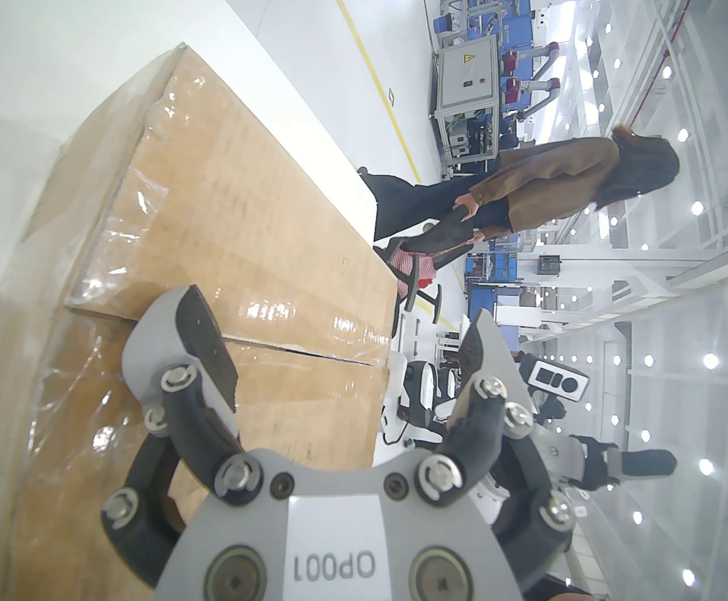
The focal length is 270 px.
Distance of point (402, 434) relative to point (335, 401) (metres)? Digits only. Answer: 3.438
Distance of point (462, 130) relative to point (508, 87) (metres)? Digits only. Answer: 0.784
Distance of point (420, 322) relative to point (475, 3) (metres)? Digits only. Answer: 5.703
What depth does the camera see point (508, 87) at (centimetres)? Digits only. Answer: 365.5
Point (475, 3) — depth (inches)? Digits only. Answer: 171.3
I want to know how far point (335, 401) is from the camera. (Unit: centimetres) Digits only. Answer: 23.4
